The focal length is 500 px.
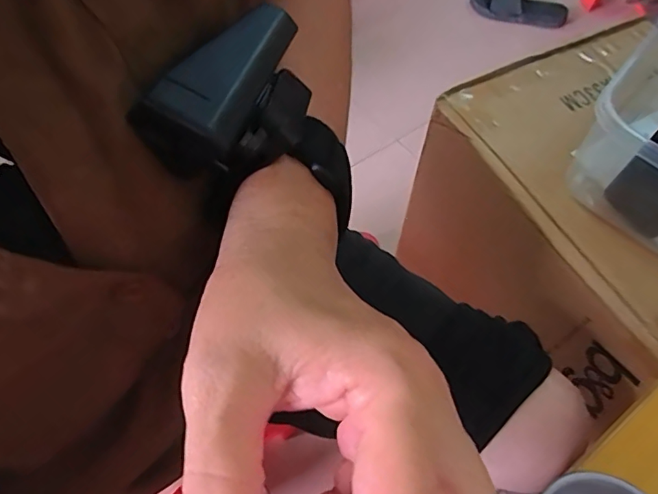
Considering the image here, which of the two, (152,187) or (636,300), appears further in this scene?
(636,300)

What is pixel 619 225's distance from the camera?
0.409m

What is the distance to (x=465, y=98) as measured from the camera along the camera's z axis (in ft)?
1.559

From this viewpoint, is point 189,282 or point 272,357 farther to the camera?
point 189,282

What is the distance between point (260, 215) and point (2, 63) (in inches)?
3.36

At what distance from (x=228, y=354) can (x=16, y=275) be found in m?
0.072

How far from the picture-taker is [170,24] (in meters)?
0.179

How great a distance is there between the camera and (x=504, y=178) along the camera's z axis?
436 millimetres

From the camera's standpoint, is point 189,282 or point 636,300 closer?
point 189,282

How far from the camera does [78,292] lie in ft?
0.549

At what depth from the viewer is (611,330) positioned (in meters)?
0.383

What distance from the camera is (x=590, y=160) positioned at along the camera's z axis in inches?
17.16

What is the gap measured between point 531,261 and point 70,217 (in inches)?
15.06

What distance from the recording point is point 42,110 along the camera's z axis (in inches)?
5.74

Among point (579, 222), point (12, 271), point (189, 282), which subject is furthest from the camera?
point (579, 222)

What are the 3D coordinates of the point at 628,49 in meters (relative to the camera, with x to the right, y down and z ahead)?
(0.299, -0.196, 0.516)

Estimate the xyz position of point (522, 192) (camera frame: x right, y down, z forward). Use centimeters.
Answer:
(16.3, -4.5, 42.6)

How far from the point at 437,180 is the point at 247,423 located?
42.7cm

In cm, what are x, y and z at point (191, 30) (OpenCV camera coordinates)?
(-5.0, -7.8, 18.7)

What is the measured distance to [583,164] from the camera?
1.450 feet

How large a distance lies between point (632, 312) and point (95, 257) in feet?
1.187

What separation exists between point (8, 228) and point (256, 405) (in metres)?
0.095

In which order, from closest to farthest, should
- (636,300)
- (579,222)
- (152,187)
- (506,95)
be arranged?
(152,187) → (636,300) → (579,222) → (506,95)
